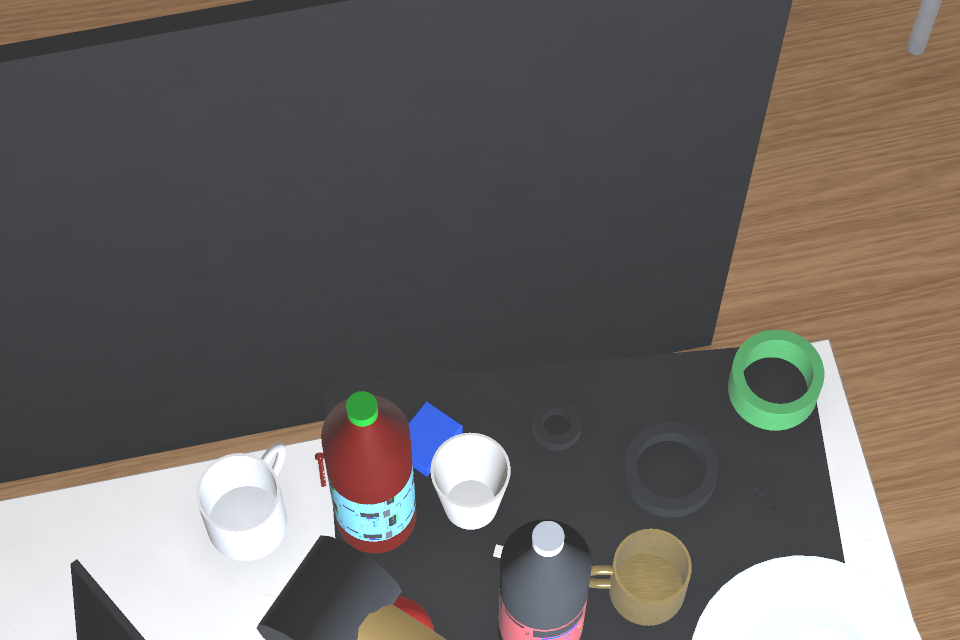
viewer distance to the box located at <430, 435>: 2.40m
lens-to-bottle located at <543, 582> distance: 2.08m
closer to camera (pixel <192, 450> vs pixel <51, 274>): pixel <51, 274>
